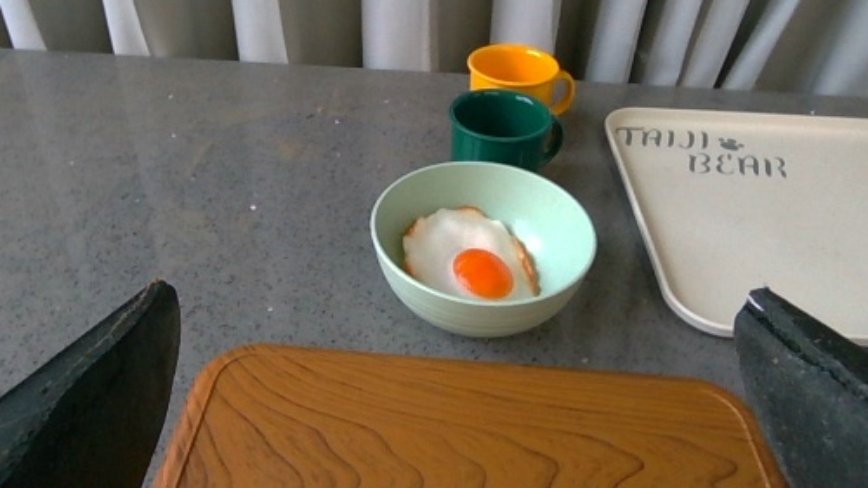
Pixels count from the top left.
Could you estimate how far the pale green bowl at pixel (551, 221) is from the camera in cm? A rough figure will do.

The distance from the camera to the pale green bowl is 44 cm.

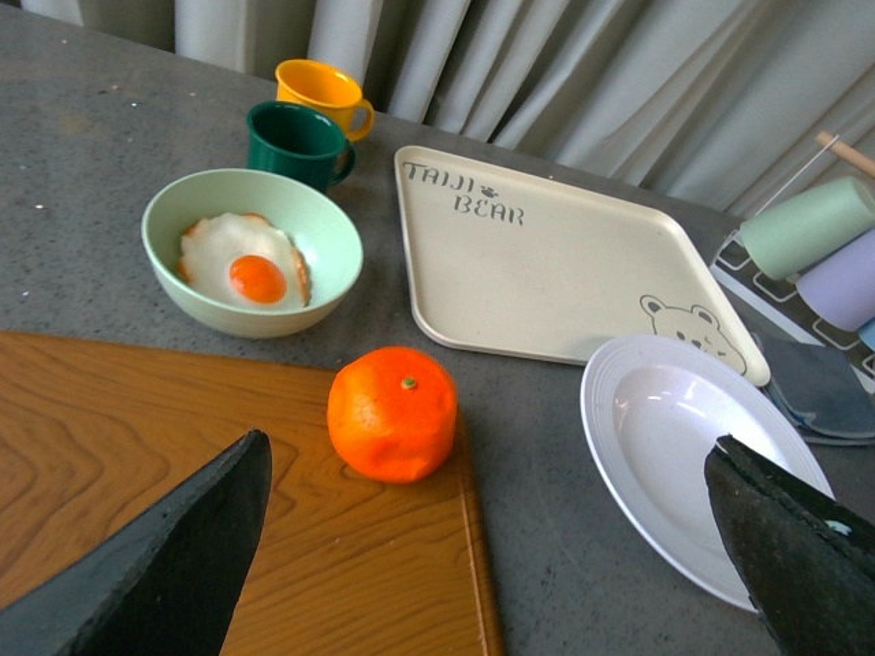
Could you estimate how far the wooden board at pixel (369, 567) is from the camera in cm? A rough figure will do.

The distance from the camera to the wooden board is 28 cm.

